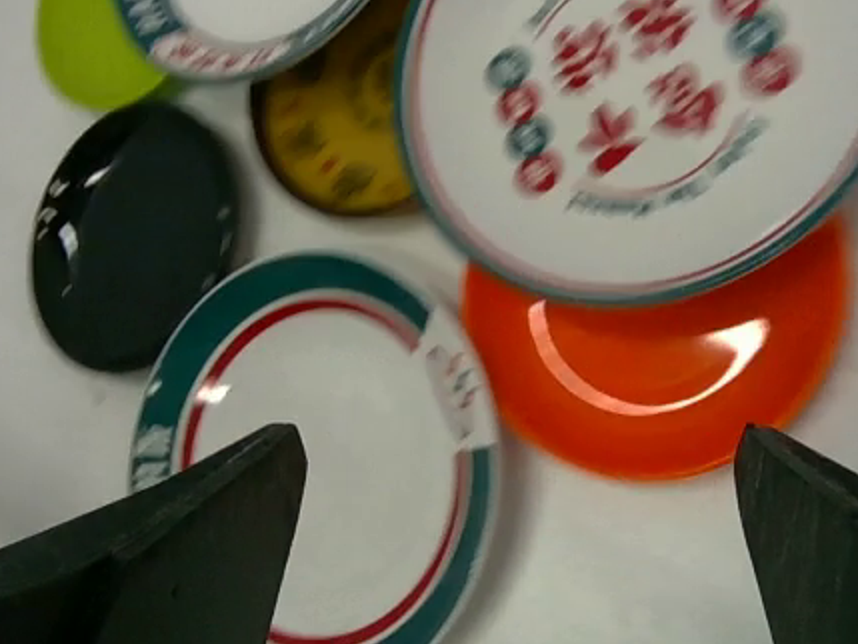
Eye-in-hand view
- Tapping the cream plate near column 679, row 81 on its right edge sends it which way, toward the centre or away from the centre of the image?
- Toward the centre.
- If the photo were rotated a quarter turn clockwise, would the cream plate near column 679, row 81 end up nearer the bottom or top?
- Bottom.
